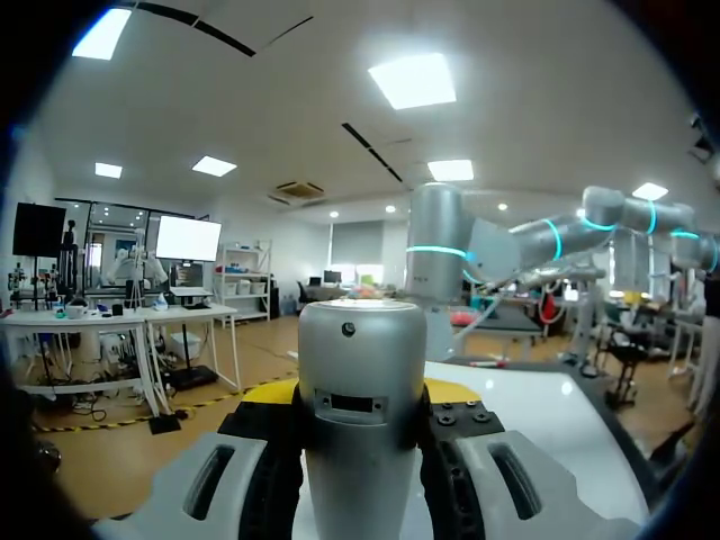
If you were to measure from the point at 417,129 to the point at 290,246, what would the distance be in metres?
4.217

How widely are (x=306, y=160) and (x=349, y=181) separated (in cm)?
96.7

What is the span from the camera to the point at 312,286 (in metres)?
5.912

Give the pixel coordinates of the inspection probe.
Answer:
(360, 451)

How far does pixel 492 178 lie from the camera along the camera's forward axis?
305.5 cm

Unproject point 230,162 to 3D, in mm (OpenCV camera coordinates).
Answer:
(-1966, -1682, 2753)

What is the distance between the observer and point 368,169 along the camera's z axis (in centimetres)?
325.8

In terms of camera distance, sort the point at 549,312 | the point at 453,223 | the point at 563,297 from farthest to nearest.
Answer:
the point at 563,297, the point at 549,312, the point at 453,223

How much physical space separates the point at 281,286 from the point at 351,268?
67.69 inches

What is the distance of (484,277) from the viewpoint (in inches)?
14.27

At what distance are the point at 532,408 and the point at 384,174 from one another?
3.602 m

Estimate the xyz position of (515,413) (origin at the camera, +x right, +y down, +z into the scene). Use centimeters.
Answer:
(33.8, 30.4, 39.5)

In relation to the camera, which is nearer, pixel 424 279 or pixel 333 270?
pixel 424 279

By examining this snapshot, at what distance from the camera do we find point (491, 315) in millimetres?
1826

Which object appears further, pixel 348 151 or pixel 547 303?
pixel 547 303

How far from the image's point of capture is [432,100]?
157.3cm

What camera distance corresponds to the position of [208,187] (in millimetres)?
3497

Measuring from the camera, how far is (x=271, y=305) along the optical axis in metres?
4.942
